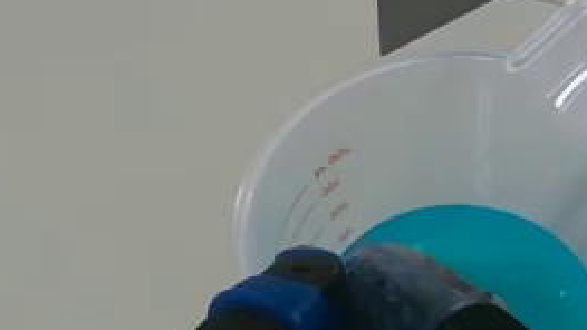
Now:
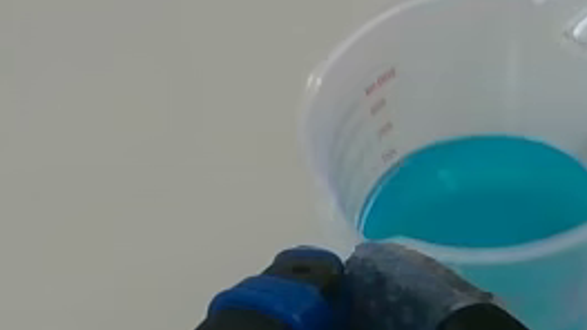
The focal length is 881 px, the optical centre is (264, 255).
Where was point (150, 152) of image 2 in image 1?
[83, 217]
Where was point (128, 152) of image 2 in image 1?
[59, 217]
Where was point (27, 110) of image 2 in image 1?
out of view
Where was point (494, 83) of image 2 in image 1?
[462, 153]
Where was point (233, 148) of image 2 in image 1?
[175, 211]
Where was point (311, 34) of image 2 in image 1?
[259, 75]
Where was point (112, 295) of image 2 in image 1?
out of view
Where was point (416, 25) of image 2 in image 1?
[371, 96]
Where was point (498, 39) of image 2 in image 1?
[466, 108]
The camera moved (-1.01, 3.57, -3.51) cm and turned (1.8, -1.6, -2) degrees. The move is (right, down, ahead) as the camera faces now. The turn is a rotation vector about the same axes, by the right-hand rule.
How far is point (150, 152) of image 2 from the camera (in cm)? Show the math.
Same point in image 1: (83, 217)
Lens distortion: small
Without the rotation = (83, 217) rotated by (-1.8, 1.6, 2) degrees = (110, 239)
Shift in y = 239 - 152 = 87 px
Pixels from centre = 239 - 255 = -16 px
Depth = (focal length × move down - pixels from centre × move ahead) / shift = (881 × 3.57 - (-16) × (-3.51)) / 87 = (3145.17 - 56.16) / 87 = 3089.01 / 87 = 35.5 cm
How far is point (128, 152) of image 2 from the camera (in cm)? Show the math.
Same point in image 1: (59, 217)
Lens distortion: small
Without the rotation = (59, 217) rotated by (-1.8, 1.6, 2) degrees = (86, 238)
Shift in y = 238 - 152 = 86 px
Pixels from centre = 238 - 255 = -17 px
Depth = (focal length × move down - pixels from centre × move ahead) / shift = (881 × 3.57 - (-17) × (-3.51)) / 86 = (3145.17 - 59.67) / 86 = 3085.5 / 86 = 35.9 cm
